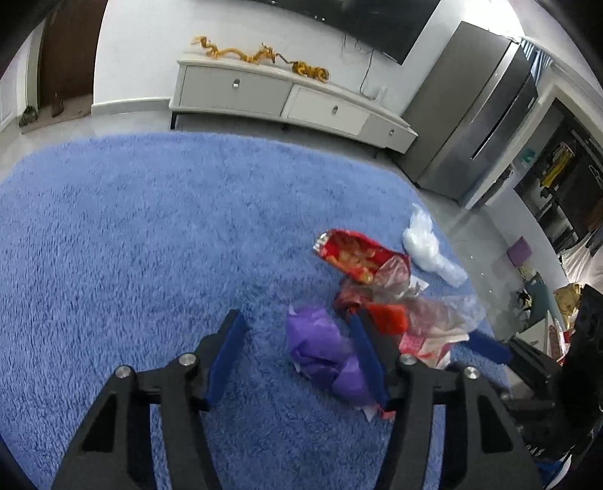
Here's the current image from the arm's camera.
> Between the spot at pixel column 254, row 421 and the spot at pixel column 318, row 101, what's closest to the camera?
The spot at pixel column 254, row 421 is the nearer one.
> is the spot at pixel column 245, row 366 closer than 9 centimeters to the camera
No.
> What's the range from the camera to the spot at pixel column 253, row 94? (in centimetres)
It's about 101.0 centimeters away.
> Which one is deeper in the image, the spot at pixel column 469, row 183 or the spot at pixel column 371, row 409?
The spot at pixel column 469, row 183, by depth.
> What depth would a depth sensor at the camera report for the spot at pixel column 276, row 354? (in centimetres)
Around 11.9 centimeters.
> Based on this photo, what's the distance between the spot at pixel column 371, row 409 and the spot at pixel column 276, row 354? (in centimetres)
Around 7.1 centimeters, point to point.
